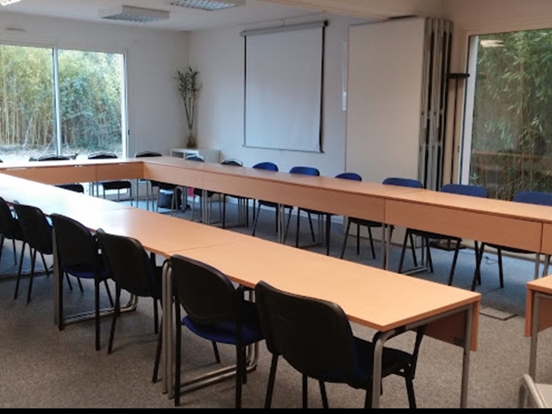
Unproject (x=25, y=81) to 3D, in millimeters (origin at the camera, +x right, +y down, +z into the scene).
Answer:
(-3682, -1844, 8763)

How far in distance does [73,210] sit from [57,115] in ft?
17.5

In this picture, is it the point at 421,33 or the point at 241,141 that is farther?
the point at 241,141

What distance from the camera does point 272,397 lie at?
3025mm

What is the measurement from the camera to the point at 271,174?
6.51 m

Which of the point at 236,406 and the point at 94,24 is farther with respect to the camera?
the point at 94,24

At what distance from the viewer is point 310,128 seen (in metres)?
8.32

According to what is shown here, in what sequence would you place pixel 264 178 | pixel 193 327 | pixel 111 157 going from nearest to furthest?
pixel 193 327
pixel 264 178
pixel 111 157

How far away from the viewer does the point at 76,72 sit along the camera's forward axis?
9197mm

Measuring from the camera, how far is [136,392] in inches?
121

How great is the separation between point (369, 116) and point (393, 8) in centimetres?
123

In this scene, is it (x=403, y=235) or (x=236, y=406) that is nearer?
(x=236, y=406)

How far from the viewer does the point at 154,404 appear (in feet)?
9.67

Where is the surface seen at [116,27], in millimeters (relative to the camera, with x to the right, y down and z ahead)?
(-2508, -2819, 9357)

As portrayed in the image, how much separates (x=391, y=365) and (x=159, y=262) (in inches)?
141

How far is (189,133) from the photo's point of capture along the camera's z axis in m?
10.5

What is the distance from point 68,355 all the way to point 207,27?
7052mm

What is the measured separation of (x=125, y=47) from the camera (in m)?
9.54

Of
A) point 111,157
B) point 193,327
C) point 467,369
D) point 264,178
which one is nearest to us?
point 467,369

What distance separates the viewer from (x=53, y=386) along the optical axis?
3105 mm

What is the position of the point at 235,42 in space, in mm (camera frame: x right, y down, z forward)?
(-628, -2571, 9355)

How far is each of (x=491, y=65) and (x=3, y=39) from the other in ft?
21.2

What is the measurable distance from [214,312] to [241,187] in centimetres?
383
